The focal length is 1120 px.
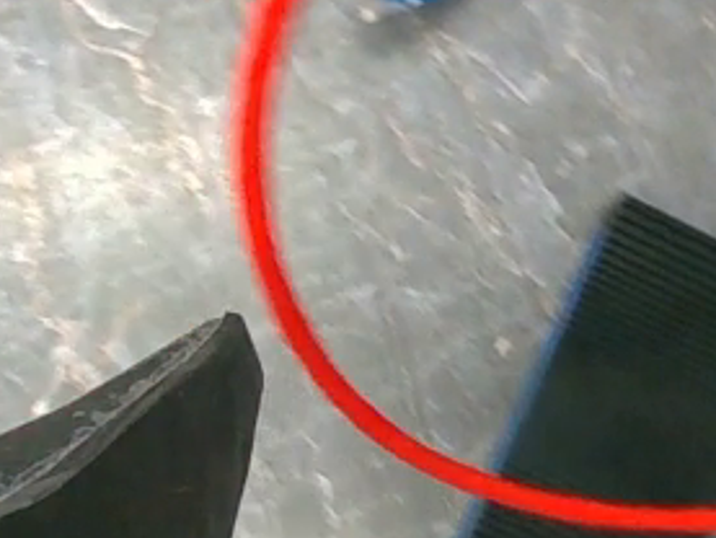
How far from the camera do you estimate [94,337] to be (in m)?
0.353

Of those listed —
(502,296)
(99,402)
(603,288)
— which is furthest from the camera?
(502,296)

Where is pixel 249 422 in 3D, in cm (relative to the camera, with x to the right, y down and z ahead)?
(-1.3, 2.0, 15.1)

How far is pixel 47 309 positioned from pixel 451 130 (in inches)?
5.29

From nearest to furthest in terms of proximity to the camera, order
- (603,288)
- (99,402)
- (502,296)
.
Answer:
(99,402), (603,288), (502,296)

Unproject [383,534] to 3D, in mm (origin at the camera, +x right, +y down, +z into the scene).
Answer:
(9, 79, 344)

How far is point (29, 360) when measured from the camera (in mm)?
352

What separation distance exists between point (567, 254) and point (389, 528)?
0.102 m

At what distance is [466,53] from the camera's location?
0.371m

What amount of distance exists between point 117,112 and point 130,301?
6.0 cm

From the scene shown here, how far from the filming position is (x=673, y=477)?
32.2 cm

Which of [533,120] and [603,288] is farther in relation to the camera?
[533,120]

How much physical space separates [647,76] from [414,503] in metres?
0.161

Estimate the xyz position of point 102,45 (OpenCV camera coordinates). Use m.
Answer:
(-0.079, -0.071, 0.369)

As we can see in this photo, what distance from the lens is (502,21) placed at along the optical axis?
0.373 meters

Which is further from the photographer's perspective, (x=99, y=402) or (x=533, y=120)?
(x=533, y=120)

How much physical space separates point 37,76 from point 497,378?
6.75 inches

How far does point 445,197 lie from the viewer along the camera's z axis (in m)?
0.362

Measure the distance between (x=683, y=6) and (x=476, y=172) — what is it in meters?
0.096

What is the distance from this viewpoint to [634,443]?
1.060 ft

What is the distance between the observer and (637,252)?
33.3 centimetres

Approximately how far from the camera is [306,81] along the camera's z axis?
1.209ft
